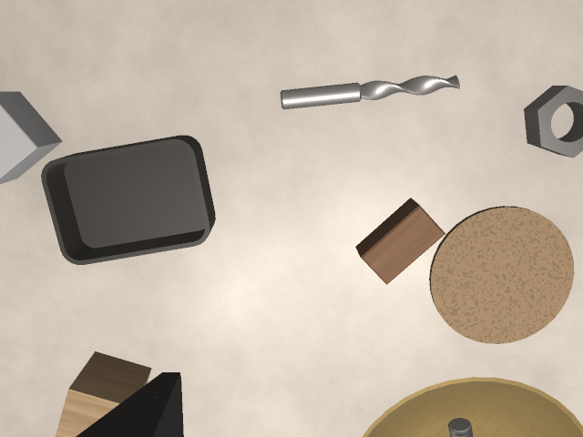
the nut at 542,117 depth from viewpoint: 34.1 cm
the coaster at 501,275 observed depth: 38.1 cm
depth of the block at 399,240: 35.1 cm
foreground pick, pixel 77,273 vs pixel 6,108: Pixel 6,108
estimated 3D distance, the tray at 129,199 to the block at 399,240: 17.5 cm
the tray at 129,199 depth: 36.6 cm
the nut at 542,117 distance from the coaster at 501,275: 10.8 cm
